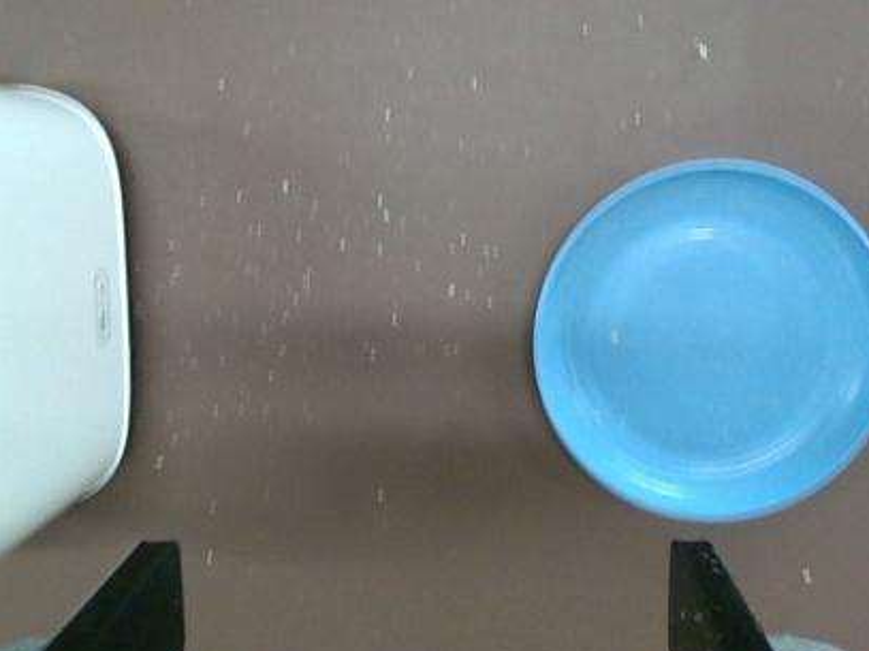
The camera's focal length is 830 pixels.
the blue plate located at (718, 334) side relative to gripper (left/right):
right
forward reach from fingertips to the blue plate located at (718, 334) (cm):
30
